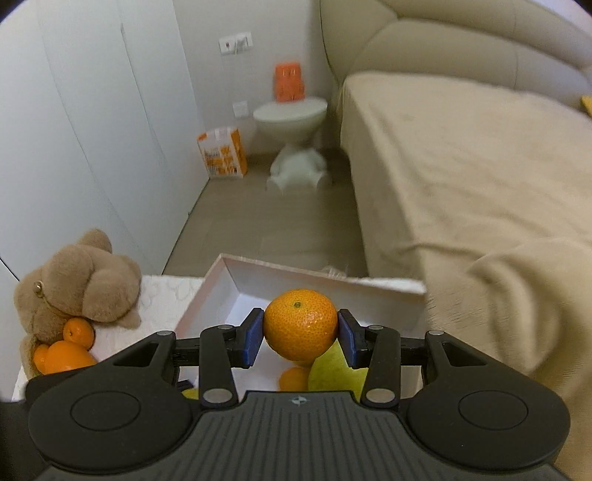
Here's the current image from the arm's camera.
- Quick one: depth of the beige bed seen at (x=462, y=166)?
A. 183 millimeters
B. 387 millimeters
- B. 387 millimeters
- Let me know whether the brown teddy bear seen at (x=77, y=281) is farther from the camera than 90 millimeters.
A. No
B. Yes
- B. Yes
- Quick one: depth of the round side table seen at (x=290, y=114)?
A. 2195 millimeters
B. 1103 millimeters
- B. 1103 millimeters
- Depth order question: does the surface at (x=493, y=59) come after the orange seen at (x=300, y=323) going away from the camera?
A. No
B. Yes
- B. Yes
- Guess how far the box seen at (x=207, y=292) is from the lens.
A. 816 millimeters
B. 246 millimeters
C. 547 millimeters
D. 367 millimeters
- B. 246 millimeters
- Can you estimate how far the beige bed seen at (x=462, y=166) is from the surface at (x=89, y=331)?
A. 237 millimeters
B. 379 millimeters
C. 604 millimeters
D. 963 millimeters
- C. 604 millimeters
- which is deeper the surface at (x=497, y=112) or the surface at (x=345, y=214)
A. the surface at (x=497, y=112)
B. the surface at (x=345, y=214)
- B. the surface at (x=345, y=214)
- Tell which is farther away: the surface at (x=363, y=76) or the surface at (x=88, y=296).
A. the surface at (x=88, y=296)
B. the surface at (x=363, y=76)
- B. the surface at (x=363, y=76)
